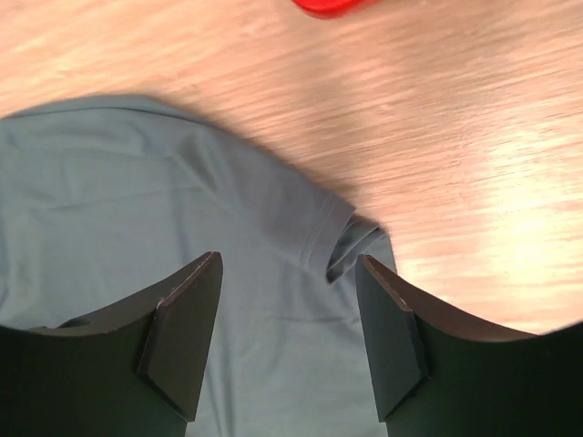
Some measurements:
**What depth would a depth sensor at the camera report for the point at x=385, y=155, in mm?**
roughly 222mm

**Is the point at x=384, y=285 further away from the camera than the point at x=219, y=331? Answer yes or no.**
no

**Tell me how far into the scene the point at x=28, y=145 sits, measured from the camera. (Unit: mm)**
roughly 300mm

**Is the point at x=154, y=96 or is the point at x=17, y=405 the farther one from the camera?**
the point at x=154, y=96

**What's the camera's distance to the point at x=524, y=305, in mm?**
roughly 222mm

